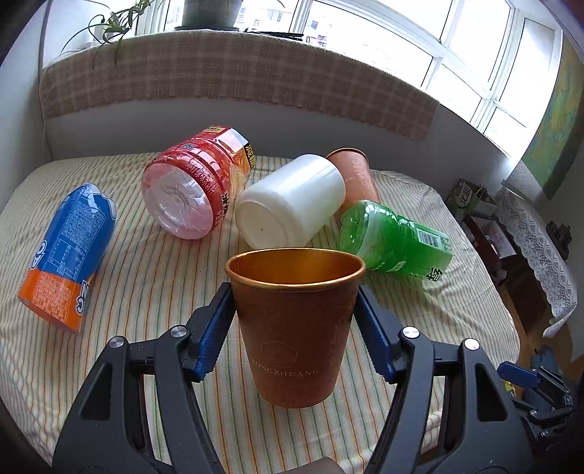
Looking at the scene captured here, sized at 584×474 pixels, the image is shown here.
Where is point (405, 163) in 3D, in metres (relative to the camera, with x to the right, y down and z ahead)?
(0.297, -0.178, 0.520)

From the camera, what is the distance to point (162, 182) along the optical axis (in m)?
0.15

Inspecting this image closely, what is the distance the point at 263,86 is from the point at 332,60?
0.14m

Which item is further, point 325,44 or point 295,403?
point 325,44

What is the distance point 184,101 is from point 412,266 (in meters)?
0.43

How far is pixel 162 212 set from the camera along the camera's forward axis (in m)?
0.17

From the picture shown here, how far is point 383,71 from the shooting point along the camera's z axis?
0.34 metres

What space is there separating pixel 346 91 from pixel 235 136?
0.949 ft

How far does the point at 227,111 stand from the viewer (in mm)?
356

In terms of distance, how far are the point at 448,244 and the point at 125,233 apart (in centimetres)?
33.7

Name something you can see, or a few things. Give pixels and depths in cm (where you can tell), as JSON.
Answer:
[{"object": "green bottle", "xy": [390, 241], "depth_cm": 18.5}, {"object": "red-labelled clear jar", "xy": [198, 190]}, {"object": "white jar", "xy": [290, 204], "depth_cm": 16.5}, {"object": "brown paper cup", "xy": [295, 328], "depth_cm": 8.3}]

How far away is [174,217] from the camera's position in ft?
0.58

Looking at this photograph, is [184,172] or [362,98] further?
[362,98]

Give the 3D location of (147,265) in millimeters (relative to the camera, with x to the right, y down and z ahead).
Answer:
(-128, 30, 167)

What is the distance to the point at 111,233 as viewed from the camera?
0.15 meters

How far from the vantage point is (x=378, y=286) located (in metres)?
0.21

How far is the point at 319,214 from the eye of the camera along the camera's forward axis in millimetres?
189

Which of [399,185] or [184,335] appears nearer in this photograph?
[184,335]
